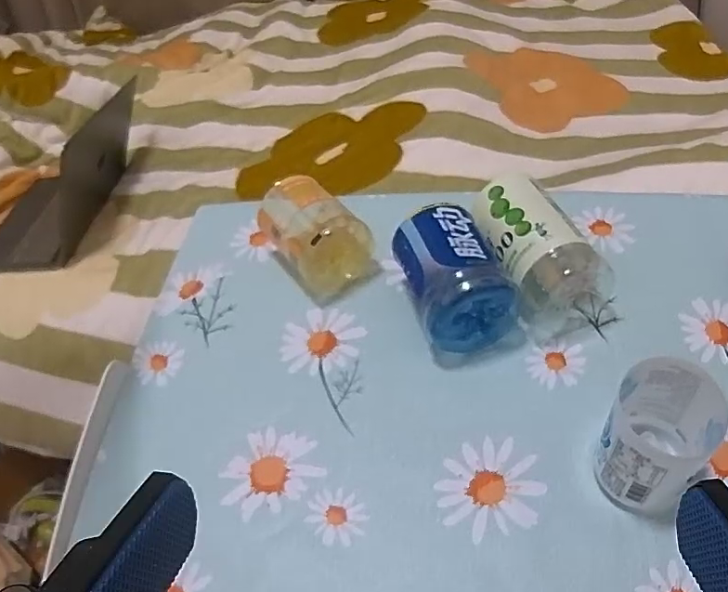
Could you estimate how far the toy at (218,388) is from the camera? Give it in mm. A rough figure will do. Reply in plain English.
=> No toy in view, so I can't say.
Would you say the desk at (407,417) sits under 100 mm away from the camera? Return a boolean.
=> false
